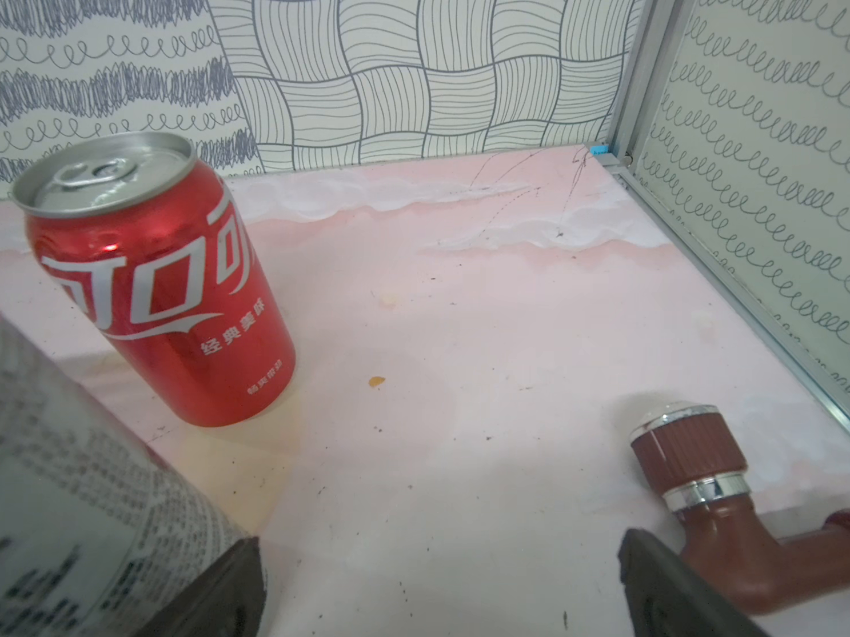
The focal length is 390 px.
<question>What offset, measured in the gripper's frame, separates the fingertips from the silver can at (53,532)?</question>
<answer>6.6 cm left, 3.1 cm up and 1.9 cm back to reach the silver can at (53,532).</answer>
